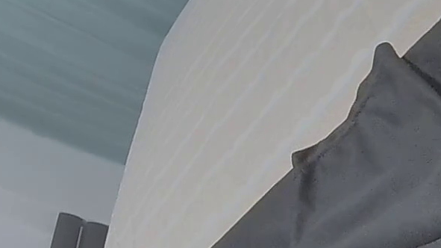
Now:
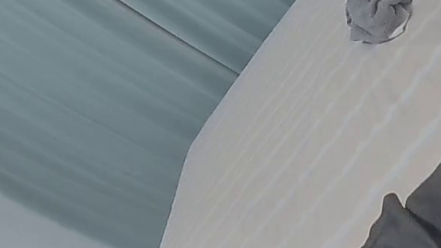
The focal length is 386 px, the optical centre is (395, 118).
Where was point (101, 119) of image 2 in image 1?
[71, 20]
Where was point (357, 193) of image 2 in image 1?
[336, 65]
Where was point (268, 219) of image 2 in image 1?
[237, 104]
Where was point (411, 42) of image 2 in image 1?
out of view
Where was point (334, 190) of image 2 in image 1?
[311, 65]
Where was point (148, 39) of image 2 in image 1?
out of view
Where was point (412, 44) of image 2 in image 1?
out of view
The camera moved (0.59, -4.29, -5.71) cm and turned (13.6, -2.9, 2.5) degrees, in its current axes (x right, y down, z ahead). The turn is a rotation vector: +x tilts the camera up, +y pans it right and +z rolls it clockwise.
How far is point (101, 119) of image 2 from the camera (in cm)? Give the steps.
Same point in image 1: (71, 20)
Lens distortion: too large to triangulate
Depth by eye ≈ 173.4 cm
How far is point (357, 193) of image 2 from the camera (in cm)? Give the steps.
Same point in image 1: (336, 65)
Lens distortion: small
Without the rotation = (336, 65) rotated by (-13.6, 2.9, -2.5) degrees = (356, 159)
Shift in y = 159 - 193 = -34 px
Pixels from centre = 159 - 118 = 41 px
Depth = (focal length × move down - pixels from centre × move ahead) / shift = (386 × (-4.29) - 41 × (-5.71)) / (-34) = (-1655.94 - (-234.11)) / (-34) = -1421.83 / (-34) = 41.8 cm
